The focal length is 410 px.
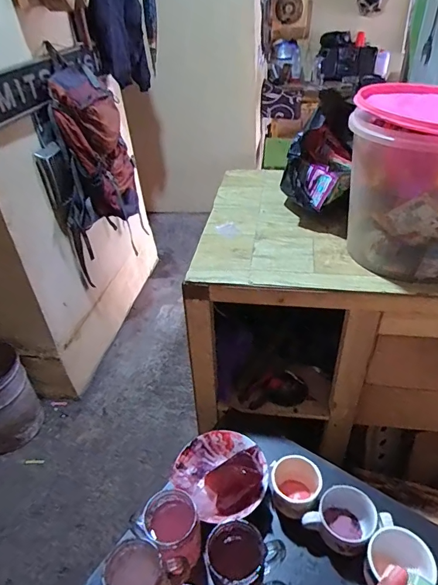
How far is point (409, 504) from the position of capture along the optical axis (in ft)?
2.64

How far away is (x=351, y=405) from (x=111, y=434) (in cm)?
121.6

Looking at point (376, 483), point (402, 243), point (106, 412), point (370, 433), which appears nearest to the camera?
point (402, 243)

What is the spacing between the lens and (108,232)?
6.192ft

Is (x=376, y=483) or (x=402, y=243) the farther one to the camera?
(x=376, y=483)

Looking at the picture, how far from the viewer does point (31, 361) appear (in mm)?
1716

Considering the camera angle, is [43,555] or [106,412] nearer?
[43,555]

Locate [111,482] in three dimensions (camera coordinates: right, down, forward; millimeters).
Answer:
(-419, 739, 1580)

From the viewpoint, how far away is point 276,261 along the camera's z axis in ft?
2.45

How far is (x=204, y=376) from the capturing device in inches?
32.73

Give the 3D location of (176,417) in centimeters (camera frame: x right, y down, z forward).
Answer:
(-18.6, 54.9, 177.9)

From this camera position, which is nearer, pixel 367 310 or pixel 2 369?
pixel 367 310

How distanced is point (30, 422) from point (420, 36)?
2.09 m

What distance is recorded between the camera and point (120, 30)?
6.451 feet

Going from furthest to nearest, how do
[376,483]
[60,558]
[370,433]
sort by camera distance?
1. [60,558]
2. [370,433]
3. [376,483]

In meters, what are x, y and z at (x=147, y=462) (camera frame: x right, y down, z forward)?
(-0.293, 0.694, 1.654)

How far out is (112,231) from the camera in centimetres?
191.4

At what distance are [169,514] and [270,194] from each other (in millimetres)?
702

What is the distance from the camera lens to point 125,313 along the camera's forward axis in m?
2.33

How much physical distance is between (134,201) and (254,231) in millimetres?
1201

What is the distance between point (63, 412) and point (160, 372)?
0.47 m

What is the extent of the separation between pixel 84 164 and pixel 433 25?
1314 mm

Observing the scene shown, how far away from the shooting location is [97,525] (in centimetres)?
150.7
